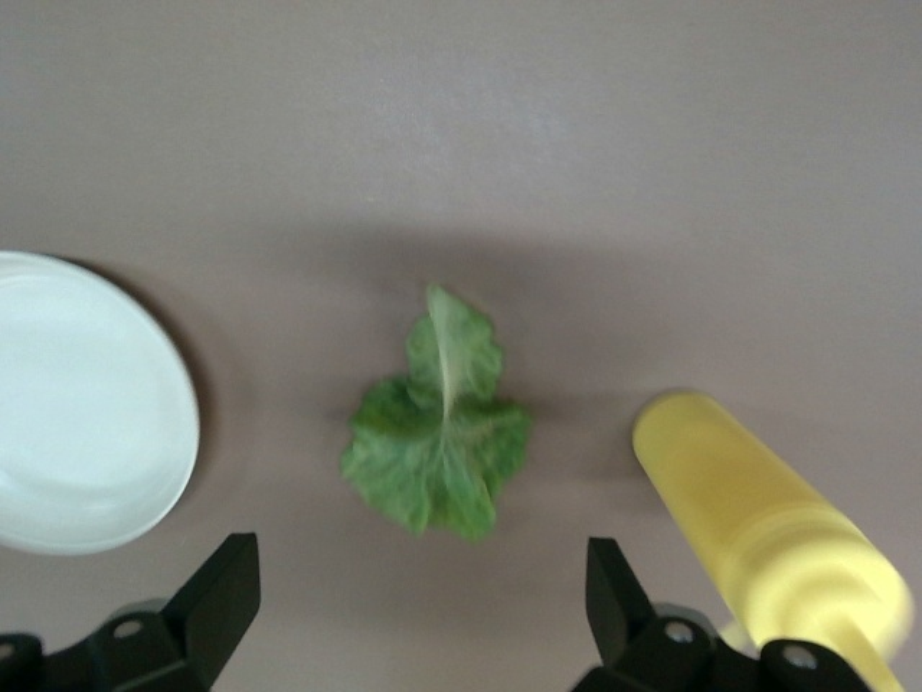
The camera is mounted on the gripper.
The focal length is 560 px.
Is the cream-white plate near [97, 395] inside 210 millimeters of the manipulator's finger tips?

no

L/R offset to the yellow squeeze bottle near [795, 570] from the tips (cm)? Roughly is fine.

My estimate is 14 centimeters to the right.

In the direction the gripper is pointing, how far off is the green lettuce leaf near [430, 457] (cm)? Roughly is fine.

19 centimeters.

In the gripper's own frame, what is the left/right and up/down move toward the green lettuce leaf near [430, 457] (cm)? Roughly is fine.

The gripper should go 1 centimeter to the left and 3 centimeters down.

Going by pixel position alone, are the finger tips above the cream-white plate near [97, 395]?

No.

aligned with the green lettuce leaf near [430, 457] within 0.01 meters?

no

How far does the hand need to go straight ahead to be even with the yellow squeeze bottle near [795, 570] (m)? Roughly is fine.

0.04 meters along the approach axis.

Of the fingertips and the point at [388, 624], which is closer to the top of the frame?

The fingertips are closer to the top edge than the point at [388, 624].

